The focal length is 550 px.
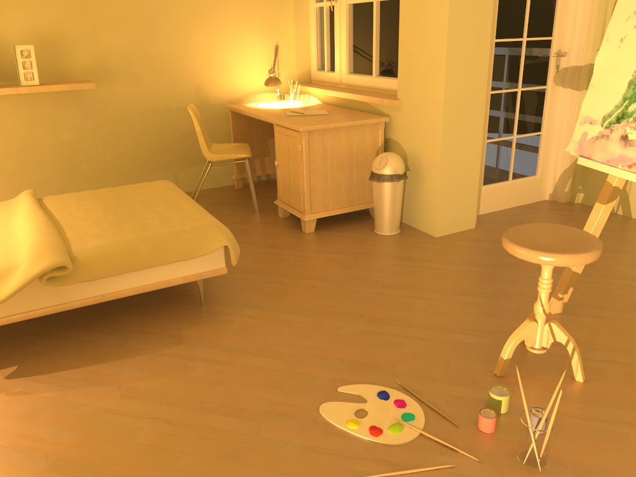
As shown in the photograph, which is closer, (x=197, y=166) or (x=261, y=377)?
(x=261, y=377)

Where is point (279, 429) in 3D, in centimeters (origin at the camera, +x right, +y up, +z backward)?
(-13, -66, -190)

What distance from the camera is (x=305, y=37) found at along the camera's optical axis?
15.8ft

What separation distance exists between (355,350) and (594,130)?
1.39 m

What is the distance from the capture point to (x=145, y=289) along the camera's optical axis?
2.54 metres

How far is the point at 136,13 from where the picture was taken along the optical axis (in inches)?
164

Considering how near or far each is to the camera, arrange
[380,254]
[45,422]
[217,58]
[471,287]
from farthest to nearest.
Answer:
[217,58], [380,254], [471,287], [45,422]

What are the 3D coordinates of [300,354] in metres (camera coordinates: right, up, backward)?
(-0.08, -0.49, -2.34)

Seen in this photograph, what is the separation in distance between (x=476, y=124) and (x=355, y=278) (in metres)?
1.31

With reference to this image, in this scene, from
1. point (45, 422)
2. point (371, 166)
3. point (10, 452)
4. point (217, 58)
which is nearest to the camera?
point (10, 452)

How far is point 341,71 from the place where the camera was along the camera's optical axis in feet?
14.6

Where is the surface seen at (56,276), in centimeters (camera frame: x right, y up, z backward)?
(-108, -15, -227)

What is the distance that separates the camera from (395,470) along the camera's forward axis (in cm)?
171

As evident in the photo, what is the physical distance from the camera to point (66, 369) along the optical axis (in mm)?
2278

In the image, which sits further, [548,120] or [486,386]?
[548,120]

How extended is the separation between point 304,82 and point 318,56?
28 cm

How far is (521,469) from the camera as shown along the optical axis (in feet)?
5.59

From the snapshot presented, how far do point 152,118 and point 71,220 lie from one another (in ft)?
6.23

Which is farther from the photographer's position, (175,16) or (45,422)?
(175,16)

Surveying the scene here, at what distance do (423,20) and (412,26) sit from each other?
110 millimetres

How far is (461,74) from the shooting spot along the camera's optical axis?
3.30 metres

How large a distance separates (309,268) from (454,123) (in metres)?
1.27

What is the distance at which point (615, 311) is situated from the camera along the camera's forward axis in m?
2.62
